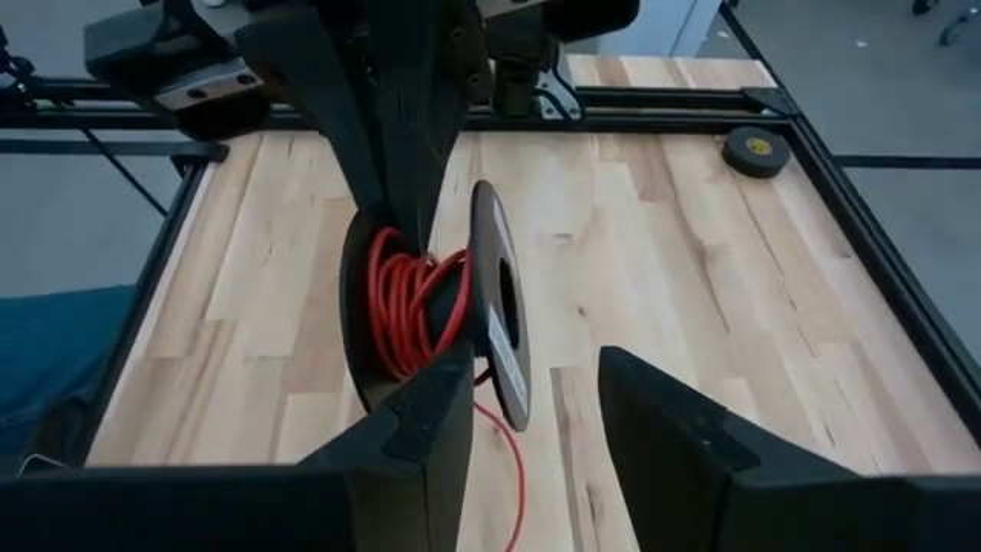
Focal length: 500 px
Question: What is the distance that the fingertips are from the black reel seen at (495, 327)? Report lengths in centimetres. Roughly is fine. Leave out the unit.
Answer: 2

